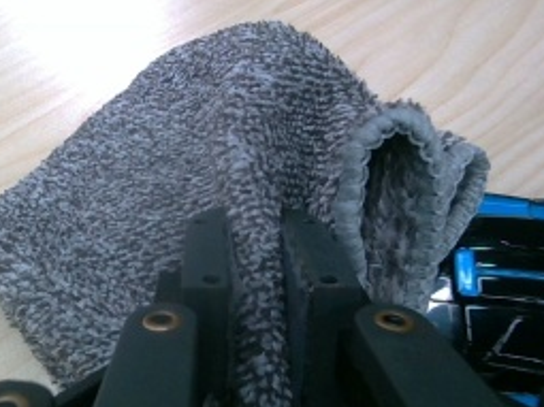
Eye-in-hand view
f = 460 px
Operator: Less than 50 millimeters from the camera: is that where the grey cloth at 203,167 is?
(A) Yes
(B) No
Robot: B
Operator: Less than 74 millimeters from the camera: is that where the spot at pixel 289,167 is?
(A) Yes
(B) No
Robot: B
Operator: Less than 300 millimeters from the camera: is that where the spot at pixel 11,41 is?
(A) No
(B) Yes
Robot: B
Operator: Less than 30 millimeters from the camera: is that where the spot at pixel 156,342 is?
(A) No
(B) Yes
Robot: A
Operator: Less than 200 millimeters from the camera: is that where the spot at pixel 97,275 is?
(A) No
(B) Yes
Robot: B
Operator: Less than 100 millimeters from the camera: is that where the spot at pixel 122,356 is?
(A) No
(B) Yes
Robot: B
